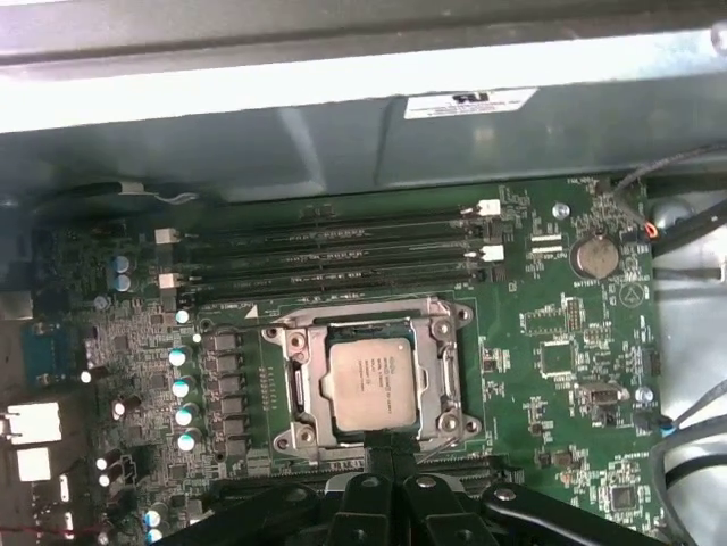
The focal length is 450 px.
How far from the camera would you say the cpu @ column 376, row 381 is? Answer: approx. 8.5 in
I'm about to grab the coin battery @ column 592, row 256. How wide is it? Answer: approx. 0.9 in
Estimate depth: the black-framed socket @ column 291, row 390. Answer: approx. 8.5 in
What's the depth of the coin battery @ column 592, row 256 in this frame? Answer: approx. 8.5 in
